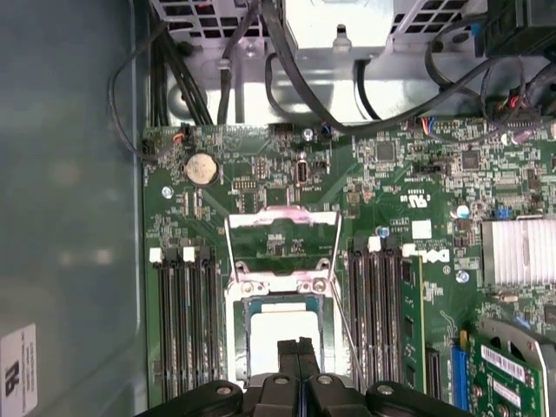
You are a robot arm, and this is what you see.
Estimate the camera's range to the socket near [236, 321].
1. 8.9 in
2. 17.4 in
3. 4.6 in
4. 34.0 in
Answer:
1
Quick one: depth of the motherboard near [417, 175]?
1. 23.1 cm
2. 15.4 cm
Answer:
1
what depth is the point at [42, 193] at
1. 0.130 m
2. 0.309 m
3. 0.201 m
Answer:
1
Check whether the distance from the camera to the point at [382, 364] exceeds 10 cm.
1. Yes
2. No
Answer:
1
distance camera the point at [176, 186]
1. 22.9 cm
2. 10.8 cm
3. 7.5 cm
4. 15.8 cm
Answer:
1
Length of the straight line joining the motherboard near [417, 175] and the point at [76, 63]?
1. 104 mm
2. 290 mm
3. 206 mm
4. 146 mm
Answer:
3
